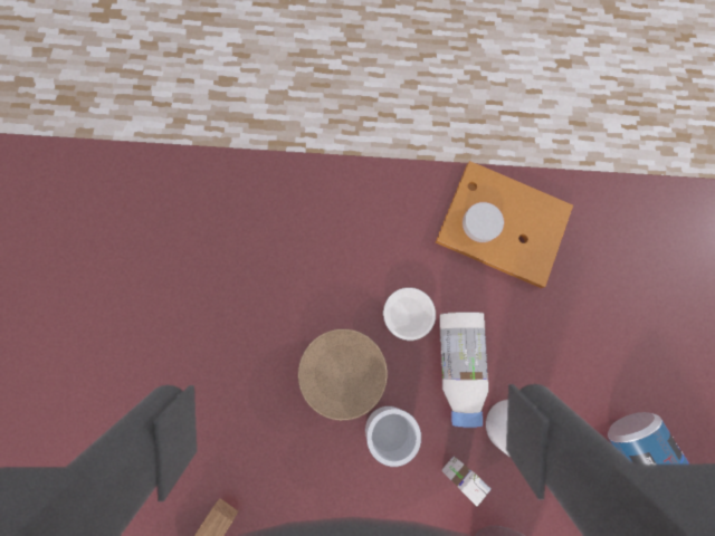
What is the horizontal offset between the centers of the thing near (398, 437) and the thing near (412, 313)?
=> 0.12 m
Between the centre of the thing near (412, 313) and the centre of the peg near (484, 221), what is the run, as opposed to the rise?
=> 0.13 m
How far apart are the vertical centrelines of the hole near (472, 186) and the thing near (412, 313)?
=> 0.17 m
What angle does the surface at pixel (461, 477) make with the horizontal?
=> 90 degrees
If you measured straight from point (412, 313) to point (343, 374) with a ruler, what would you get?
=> 0.10 m
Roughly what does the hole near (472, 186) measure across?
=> 0.01 m
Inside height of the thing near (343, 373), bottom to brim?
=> 0.02 m
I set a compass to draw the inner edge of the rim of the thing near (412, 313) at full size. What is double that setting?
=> 0.05 m
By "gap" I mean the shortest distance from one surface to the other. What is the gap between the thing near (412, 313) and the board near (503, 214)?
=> 0.06 m
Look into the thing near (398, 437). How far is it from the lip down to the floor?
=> 0.04 m
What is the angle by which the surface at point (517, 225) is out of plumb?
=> 90 degrees
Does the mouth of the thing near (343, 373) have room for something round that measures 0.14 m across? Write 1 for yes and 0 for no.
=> 0
